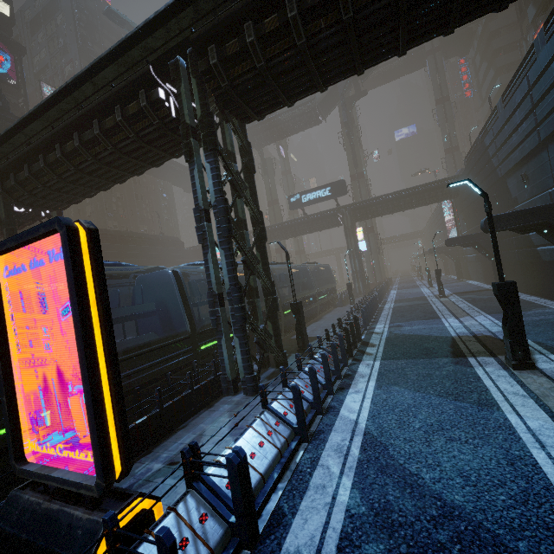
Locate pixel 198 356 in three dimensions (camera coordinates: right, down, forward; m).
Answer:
(-3.04, 3.08, 10.77)

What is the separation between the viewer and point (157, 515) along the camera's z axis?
3.96m

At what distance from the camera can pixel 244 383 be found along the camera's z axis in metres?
9.27

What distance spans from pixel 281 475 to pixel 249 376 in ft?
13.8

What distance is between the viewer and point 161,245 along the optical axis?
42438 mm

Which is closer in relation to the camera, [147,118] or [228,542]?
[228,542]

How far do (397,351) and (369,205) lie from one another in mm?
27618

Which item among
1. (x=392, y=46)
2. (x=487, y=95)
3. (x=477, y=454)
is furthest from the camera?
(x=487, y=95)

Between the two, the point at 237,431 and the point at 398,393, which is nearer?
the point at 237,431

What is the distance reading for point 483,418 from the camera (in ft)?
19.3

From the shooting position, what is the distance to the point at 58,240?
13.9 ft

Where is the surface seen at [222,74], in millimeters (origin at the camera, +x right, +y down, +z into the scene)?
(-1753, -6447, 8836)

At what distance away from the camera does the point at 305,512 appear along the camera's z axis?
4.25 m

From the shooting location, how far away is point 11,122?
27719 millimetres

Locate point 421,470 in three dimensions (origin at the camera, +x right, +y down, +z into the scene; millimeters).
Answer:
(2466, 3290, 4711)

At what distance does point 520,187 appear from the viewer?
682 inches

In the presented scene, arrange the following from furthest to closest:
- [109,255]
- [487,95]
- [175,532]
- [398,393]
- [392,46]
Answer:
[487,95] → [109,255] → [392,46] → [398,393] → [175,532]

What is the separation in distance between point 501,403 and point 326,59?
10580mm

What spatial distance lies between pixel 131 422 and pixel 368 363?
319 inches

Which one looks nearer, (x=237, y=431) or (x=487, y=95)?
(x=237, y=431)

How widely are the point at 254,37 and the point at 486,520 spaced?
11.5 meters

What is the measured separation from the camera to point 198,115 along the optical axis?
9531 mm

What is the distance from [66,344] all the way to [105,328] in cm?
1774
